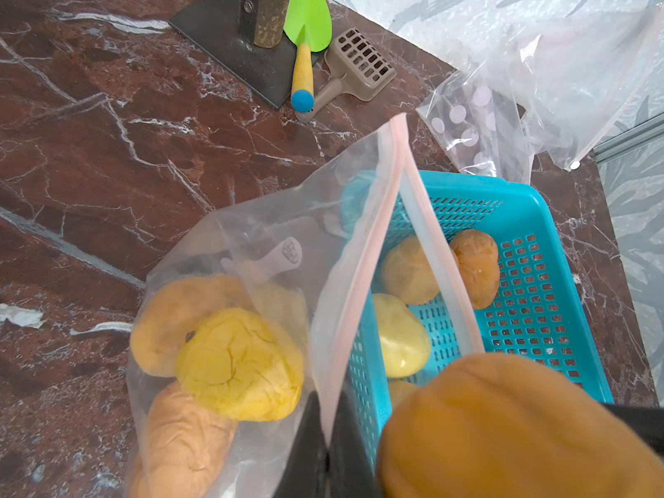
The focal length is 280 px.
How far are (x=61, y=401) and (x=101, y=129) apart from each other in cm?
21.1

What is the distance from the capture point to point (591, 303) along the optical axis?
1.627 ft

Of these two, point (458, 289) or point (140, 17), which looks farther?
point (140, 17)

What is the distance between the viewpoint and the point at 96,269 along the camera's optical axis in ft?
0.73

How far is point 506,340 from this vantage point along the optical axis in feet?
1.13

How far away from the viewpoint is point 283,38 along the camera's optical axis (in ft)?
1.17

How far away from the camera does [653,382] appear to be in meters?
0.51

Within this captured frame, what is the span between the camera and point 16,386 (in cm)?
18.8

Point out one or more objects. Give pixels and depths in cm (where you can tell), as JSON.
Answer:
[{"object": "turquoise perforated basket", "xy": [536, 202], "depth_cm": 31.4}, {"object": "clear plastic zipper bag", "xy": [260, 241]}]

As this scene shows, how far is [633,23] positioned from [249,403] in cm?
74.0

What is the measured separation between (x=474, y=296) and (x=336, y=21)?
1.346 feet

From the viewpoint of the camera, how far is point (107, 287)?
222 mm

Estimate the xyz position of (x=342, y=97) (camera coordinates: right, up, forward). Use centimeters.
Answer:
(1.4, 19.3, 38.0)

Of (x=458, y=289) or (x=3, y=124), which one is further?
(x=3, y=124)

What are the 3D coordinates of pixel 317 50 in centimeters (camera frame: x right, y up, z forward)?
(-1.9, 24.9, 37.2)

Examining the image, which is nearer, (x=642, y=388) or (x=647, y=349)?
(x=642, y=388)

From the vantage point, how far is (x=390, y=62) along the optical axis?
441 millimetres

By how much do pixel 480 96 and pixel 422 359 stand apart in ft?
1.23
